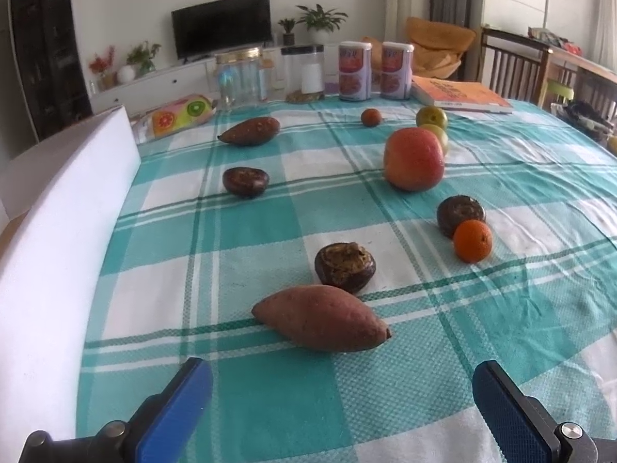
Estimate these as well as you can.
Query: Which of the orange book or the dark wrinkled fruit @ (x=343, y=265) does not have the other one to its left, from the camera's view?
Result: the dark wrinkled fruit
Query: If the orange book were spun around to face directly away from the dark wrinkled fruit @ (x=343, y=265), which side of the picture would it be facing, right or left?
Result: right
